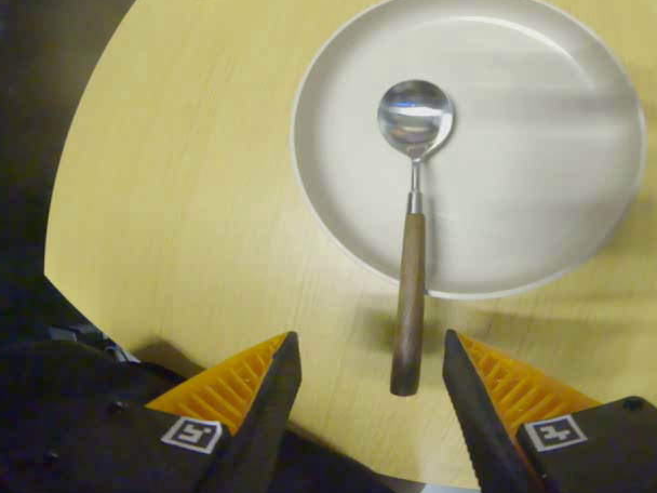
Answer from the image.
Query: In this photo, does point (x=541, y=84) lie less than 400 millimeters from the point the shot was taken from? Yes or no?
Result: yes
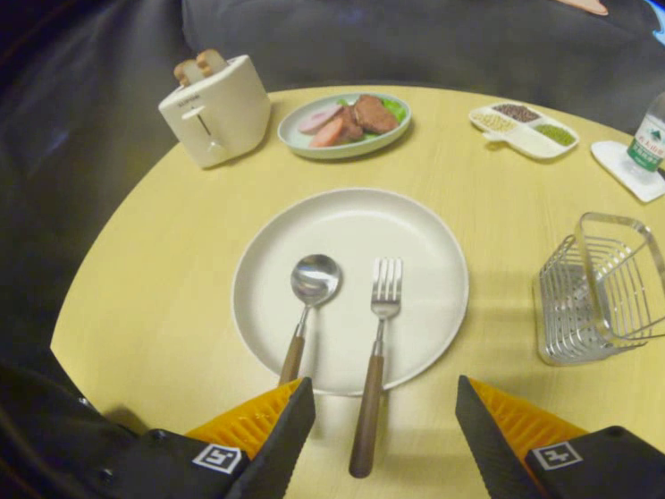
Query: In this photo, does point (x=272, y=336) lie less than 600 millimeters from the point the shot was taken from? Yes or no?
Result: yes
